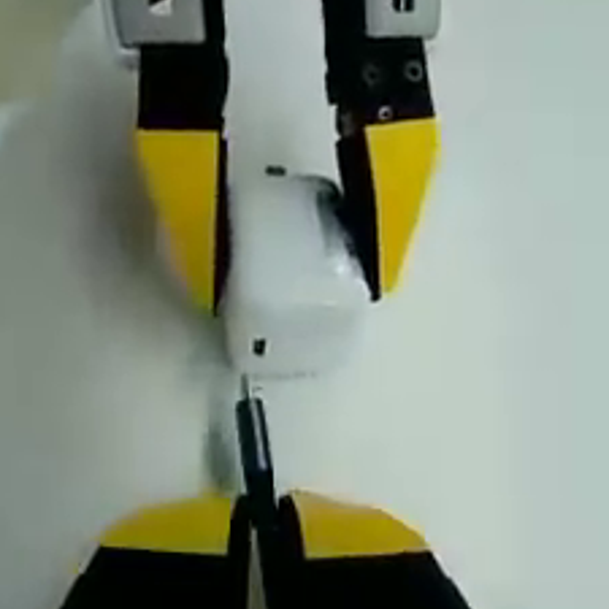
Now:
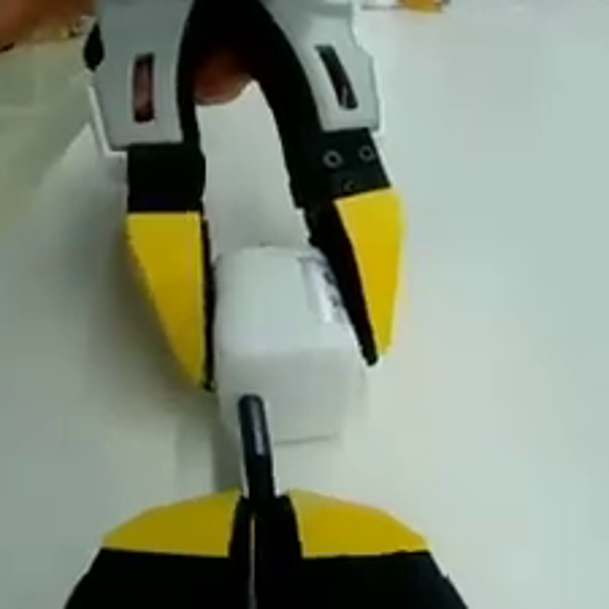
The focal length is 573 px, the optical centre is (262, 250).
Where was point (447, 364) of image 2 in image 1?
[449, 317]
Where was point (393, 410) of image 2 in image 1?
[391, 359]
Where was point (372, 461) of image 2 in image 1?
[364, 412]
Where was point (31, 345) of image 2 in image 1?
[37, 245]
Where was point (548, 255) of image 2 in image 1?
[562, 211]
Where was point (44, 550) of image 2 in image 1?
[49, 475]
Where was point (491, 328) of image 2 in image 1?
[495, 284]
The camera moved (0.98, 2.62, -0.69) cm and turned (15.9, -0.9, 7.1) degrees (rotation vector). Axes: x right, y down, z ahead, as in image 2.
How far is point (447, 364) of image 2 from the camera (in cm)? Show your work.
Match in image 1: (449, 317)
Lens distortion: too large to triangulate
Estimated depth: about 17.6 cm
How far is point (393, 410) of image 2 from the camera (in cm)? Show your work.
Match in image 1: (391, 359)
Lens distortion: too large to triangulate
Estimated depth: about 16.2 cm
